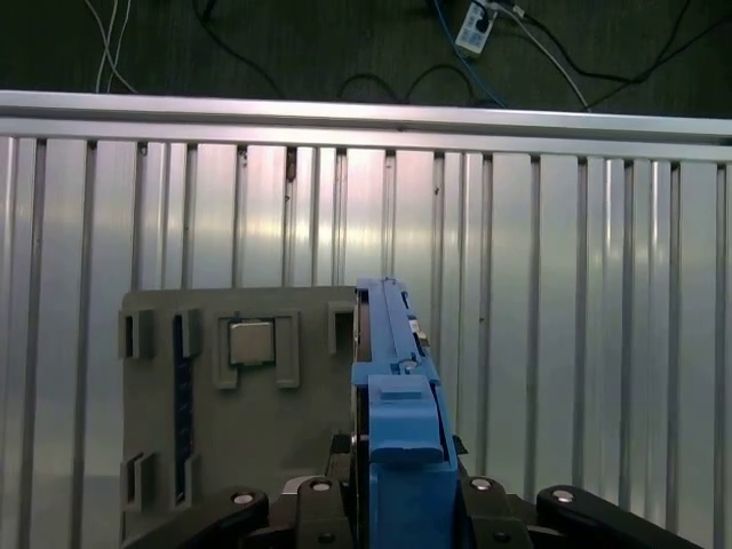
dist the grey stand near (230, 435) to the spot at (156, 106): 0.268m
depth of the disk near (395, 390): 0.123m
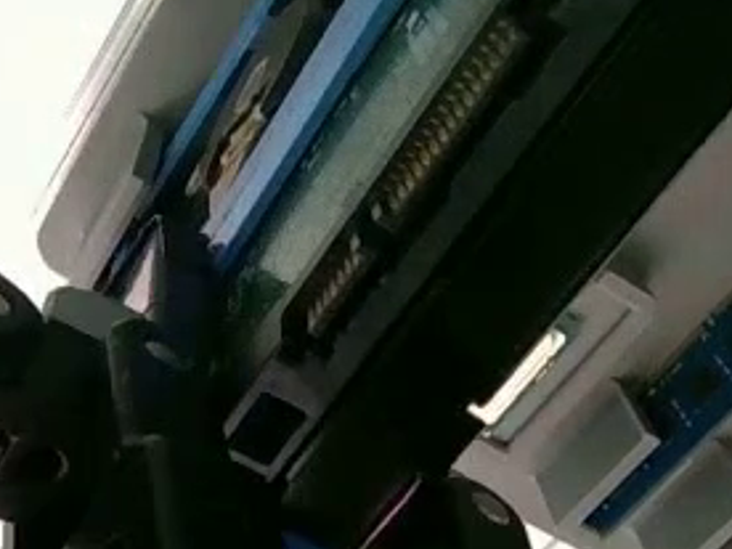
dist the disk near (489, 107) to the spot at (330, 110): 0.041m
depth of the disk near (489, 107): 0.102m
